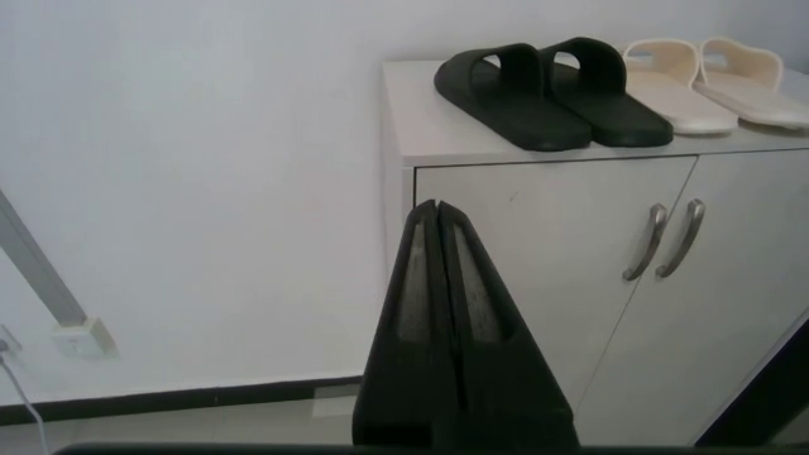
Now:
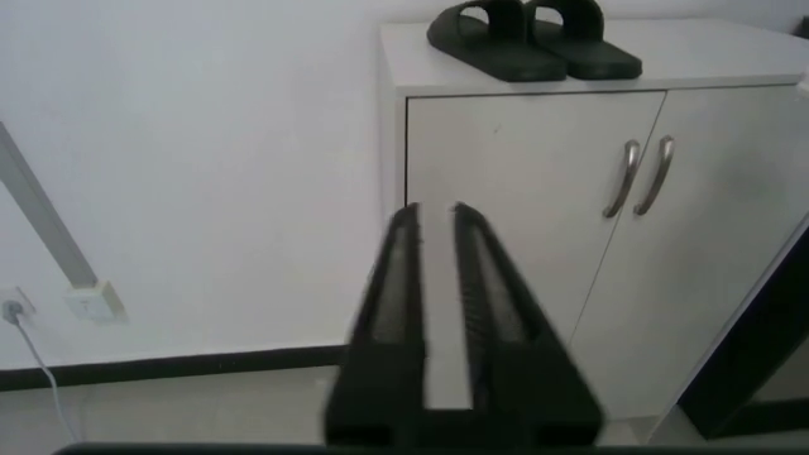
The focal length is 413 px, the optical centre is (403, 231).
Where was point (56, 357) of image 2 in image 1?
[43, 393]
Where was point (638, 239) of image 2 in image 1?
[659, 299]
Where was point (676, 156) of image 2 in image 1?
[705, 219]
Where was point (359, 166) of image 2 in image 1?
[361, 203]
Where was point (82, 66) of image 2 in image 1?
[67, 104]
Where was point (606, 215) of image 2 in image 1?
[626, 278]
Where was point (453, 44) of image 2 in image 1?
[464, 98]
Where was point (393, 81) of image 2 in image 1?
[399, 147]
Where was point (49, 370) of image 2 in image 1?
[33, 407]
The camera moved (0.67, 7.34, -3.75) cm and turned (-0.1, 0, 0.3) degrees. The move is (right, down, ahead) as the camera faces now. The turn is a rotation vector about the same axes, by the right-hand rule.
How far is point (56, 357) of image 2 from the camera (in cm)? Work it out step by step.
In image 1: (43, 393)
Lens distortion: small
Corrected for the turn = (43, 393) rotated by (0.1, 0, -0.3) degrees = (44, 394)
Disparity in y = 394 - 357 = 37 px
Pixels from centre = 394 - 231 = 163 px
Depth = (focal length * move down - pixels from centre * move ahead) / disparity = (413 * 7.34 - 163 * (-3.75)) / 37 = (3031.42 - (-611.25)) / 37 = 3642.67 / 37 = 98.5 cm
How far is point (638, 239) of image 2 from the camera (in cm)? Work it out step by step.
In image 1: (659, 299)
Lens distortion: small
Corrected for the turn = (659, 299) rotated by (0.1, 0, -0.3) degrees = (659, 297)
Disparity in y = 297 - 239 = 58 px
Pixels from centre = 297 - 231 = 66 px
Depth = (focal length * move down - pixels from centre * move ahead) / disparity = (413 * 7.34 - 66 * (-3.75)) / 58 = (3031.42 - (-247.5)) / 58 = 3278.92 / 58 = 56.5 cm
